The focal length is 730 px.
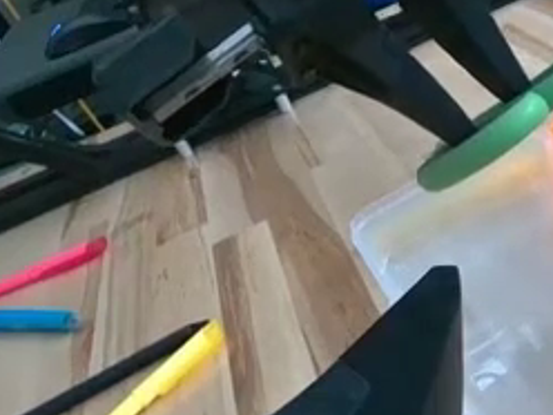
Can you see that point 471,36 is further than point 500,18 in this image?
No

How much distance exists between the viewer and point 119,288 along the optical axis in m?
0.566

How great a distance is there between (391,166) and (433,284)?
1.500 feet

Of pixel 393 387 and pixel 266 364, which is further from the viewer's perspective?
pixel 266 364

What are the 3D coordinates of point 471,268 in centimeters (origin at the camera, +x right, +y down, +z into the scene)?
(11.0, 3.5, 39.7)

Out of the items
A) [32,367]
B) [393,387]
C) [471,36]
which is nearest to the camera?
[393,387]

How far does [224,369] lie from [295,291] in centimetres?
6.5

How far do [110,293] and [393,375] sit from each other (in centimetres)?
51.4

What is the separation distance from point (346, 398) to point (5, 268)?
0.662 m

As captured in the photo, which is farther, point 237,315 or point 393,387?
point 237,315

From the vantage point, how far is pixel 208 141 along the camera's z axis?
0.749m

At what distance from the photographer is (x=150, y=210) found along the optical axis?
2.174ft

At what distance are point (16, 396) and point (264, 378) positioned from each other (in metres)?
0.181

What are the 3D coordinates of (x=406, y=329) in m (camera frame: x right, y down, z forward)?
(0.015, 0.013, 0.080)

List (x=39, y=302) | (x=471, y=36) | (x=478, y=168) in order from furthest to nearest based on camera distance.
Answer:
1. (x=39, y=302)
2. (x=471, y=36)
3. (x=478, y=168)

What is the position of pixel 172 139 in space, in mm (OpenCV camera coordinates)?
(-35, -25, 271)

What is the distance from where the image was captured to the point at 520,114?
7.66 inches

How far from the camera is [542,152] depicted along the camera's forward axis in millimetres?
432

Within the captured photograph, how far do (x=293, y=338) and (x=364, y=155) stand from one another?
0.203 metres

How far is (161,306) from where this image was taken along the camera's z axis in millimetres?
518

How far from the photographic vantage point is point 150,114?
23.8 cm

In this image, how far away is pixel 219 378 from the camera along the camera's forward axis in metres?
0.422

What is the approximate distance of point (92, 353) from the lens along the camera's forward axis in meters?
0.504
